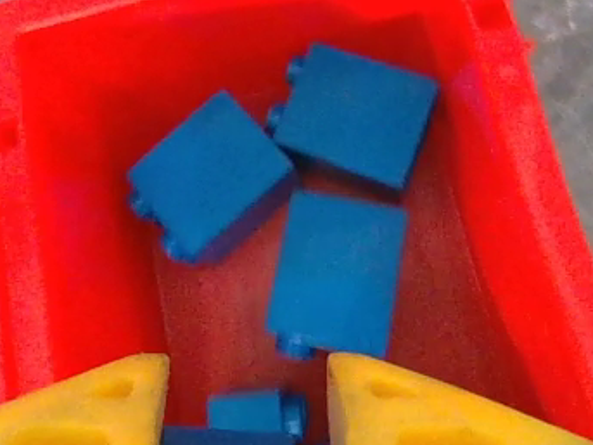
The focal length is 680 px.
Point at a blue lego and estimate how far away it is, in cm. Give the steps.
Pixel: (210, 182)
Edge pixels: (161, 226), (265, 135)
Size in pixels = sqrt((265 - 161)^2 + (226 - 135)^2) = 138 px
Real size: about 3.9 cm
Distance = focal length * real size / size in pixels = 680 * 3.9 / 138 = 19.2 cm
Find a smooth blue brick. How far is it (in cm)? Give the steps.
Pixel: (265, 411)
Edge pixels: (207, 404), (305, 417)
Size in pixels = sqrt((305 - 207)^2 + (417 - 404)^2) = 99 px
Real size: about 2.6 cm
Distance = focal length * real size / size in pixels = 680 * 2.6 / 99 = 17.9 cm
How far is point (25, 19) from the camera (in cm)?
16.2
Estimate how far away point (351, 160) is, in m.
0.185
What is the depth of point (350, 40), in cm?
19.9
